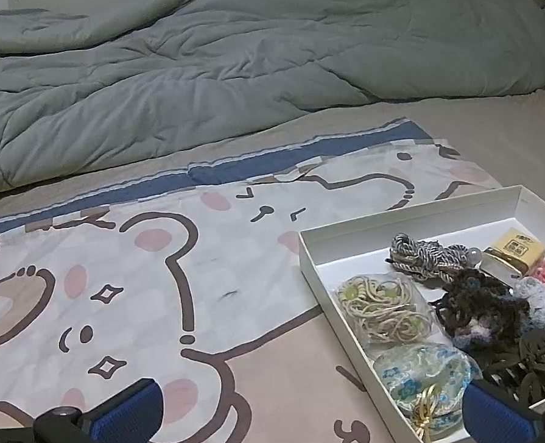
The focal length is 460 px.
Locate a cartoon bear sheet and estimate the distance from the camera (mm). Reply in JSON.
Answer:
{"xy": [70, 295], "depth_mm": 460}

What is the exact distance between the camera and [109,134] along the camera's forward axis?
2.351 ft

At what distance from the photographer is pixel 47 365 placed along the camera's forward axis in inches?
15.19

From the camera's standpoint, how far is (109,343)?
0.407m

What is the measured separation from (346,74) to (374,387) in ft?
2.243

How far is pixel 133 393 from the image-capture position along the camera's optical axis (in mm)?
114

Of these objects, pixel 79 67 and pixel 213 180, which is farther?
pixel 79 67

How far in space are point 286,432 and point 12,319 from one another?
0.324 m

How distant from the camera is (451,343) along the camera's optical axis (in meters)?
0.378

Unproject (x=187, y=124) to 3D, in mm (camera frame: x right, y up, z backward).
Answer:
(-147, 169, -768)

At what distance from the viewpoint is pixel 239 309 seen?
17.44 inches

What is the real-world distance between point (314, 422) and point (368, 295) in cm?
12.7

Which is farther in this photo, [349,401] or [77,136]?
[77,136]

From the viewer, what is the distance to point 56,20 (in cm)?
95.2

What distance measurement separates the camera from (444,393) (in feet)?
1.036

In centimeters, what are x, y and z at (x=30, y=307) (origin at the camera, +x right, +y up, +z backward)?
(-27.2, -8.7, -44.8)

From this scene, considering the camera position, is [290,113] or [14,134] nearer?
[14,134]

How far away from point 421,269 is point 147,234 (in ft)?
1.050
